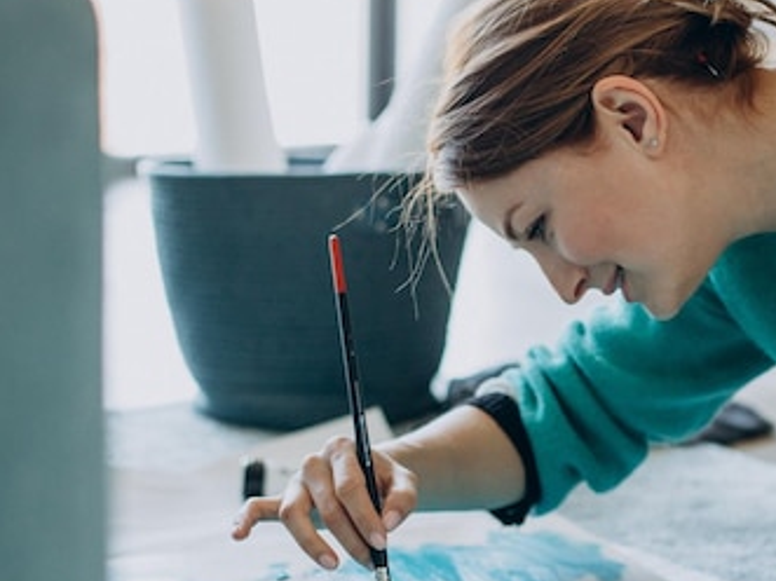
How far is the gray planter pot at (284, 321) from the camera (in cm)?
164.0
